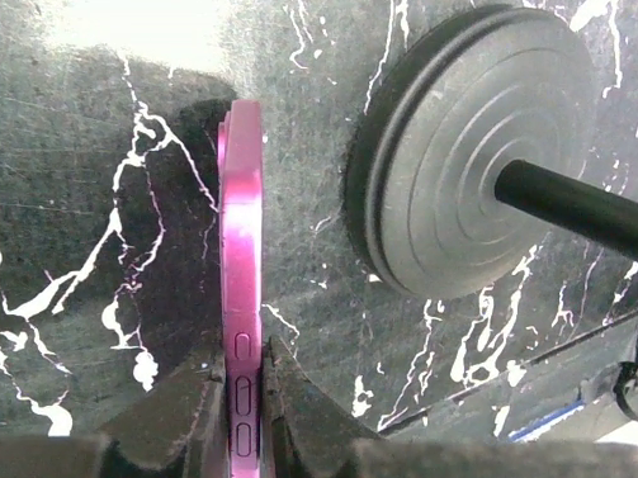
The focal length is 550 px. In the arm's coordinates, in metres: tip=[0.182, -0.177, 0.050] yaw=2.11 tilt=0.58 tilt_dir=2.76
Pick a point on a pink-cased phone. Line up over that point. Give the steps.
Pink-cased phone: pixel (241, 126)
Where the gripper would land: (189, 276)
Error right in the image ≈ 0.001 m
Error up in the image ≈ 0.059 m
Image right, in the arm's axes = (cos(yaw), sin(yaw)) = (cos(2.11), sin(2.11)) = (-0.513, 0.858)
Image up, in the arm's axes = (-sin(yaw), cos(yaw)) = (-0.858, -0.513)
Move = error right × image right + error up × image up = 0.001 × (-0.513, 0.858) + 0.059 × (-0.858, -0.513) = (-0.051, -0.029) m
Target = tip + move = (0.182, -0.177) + (-0.051, -0.029) = (0.131, -0.206) m
Length of the move = √((-0.051)² + (-0.029)²) = 0.059 m
Lined up to begin with (within 0.02 m)? 0.059 ≥ 0.02, so no
